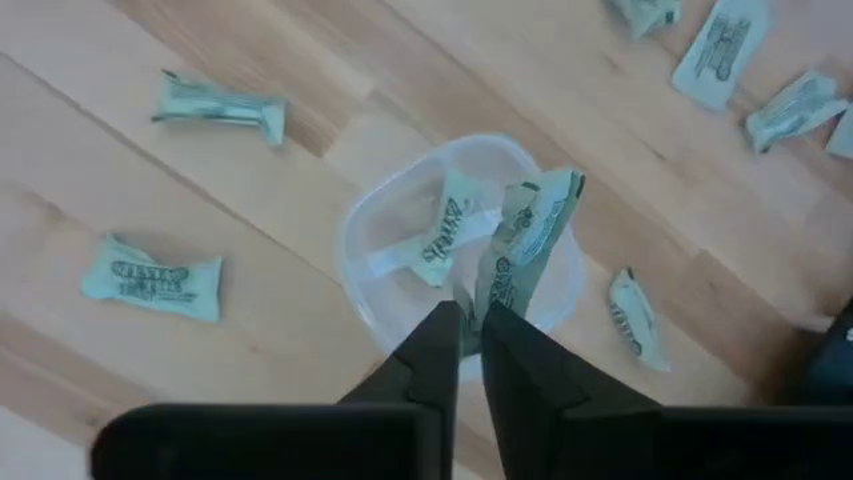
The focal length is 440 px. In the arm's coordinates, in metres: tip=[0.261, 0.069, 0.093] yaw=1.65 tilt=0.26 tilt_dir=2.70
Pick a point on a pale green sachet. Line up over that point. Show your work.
Pale green sachet: pixel (128, 279)
Going straight down, the gripper lands at: (420, 250)
Error right in the image ≈ -0.133 m
Error up in the image ≈ -0.009 m
Image right, in the arm's axes = (cos(yaw), sin(yaw)) = (cos(1.65), sin(1.65)) = (-0.079, 0.997)
Image up, in the arm's axes = (-sin(yaw), cos(yaw)) = (-0.997, -0.079)
Move = error right · image right + error up · image up = -0.133 · (-0.079, 0.997) + (-0.009) · (-0.997, -0.079) = (0.019, -0.132) m
New position = tip + move = (0.261, 0.069) + (0.019, -0.132) = (0.280, -0.063) m
Distance to move = √(0.019² + (-0.132)²) = 0.133 m
Lined up already (within 0.02 m)? 0.133 ≥ 0.02, so no
